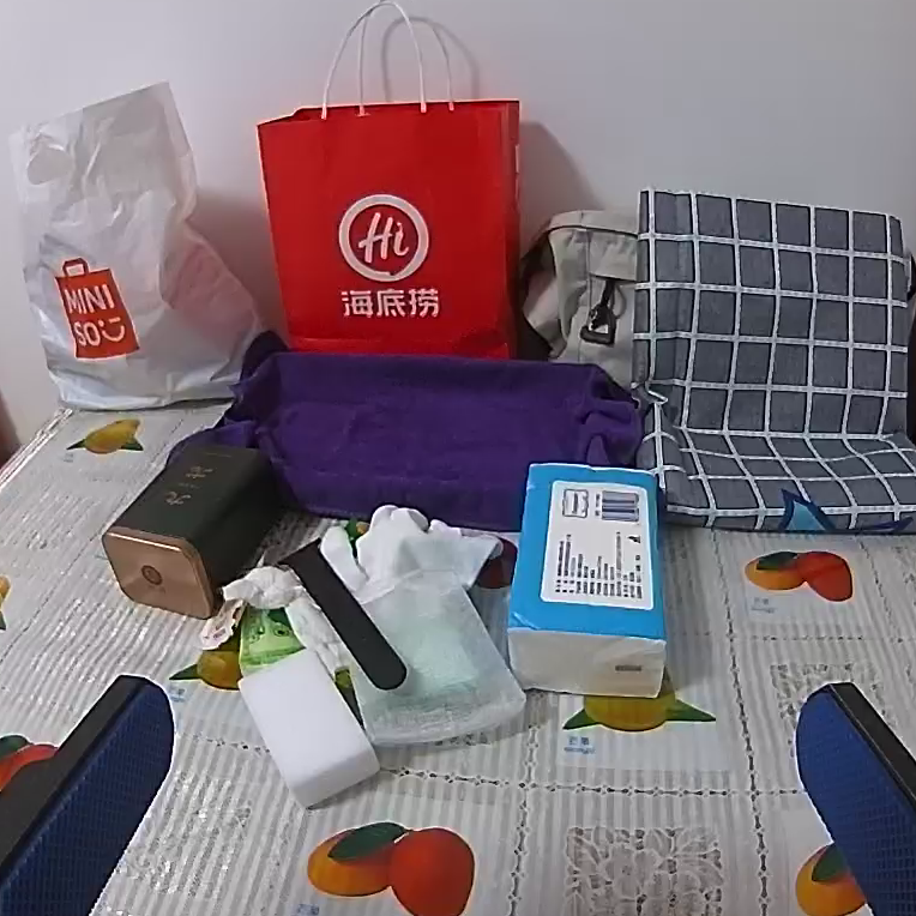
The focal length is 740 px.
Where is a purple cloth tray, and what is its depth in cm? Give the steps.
Location: (425, 426)
Edge pixels: (216, 433), (637, 452)
Size in the image = sqrt((637 - 216)^2 + (452 - 433)^2) = 421 px
Physical size: about 36.0 cm
Depth = focal length * physical size / size in the image = 740 * 36.0 / 421 = 63.3 cm
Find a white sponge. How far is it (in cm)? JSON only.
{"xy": [311, 725], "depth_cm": 37.0}
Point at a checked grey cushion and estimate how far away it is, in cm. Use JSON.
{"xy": [772, 330], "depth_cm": 61.6}
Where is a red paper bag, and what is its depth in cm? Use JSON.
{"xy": [395, 234], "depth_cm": 65.6}
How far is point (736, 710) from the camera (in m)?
0.409
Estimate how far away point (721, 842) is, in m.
0.336
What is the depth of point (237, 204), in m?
0.770
